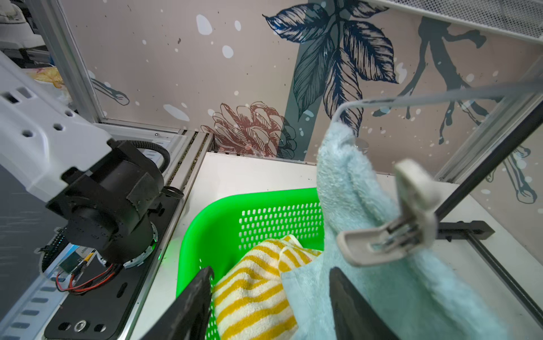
Query: Does the ray from the fingers go within 4 cm of the basket at pixel [224, 224]? Write 1 for yes and 0 for no.
Result: 0
Query: The basket at pixel [224, 224]: how far in front of the fingers, along the direction the hand points (cm)? Number only.
Result: 12.7
Query: What lateral correction lines the TCP up with the grey peg at pixel [391, 235] (cm)? Number only. Use signs: + is right.
Result: +5.4
Query: Which way should the end effector shift to line up with the blue towel at pixel [352, 206], left or right?
Result: right
Query: What vertical offset, in the gripper frame, lies between the blue towel at pixel [352, 206] and the gripper's approach axis (cm)? Number only. Count down as positive.
Result: -1.5
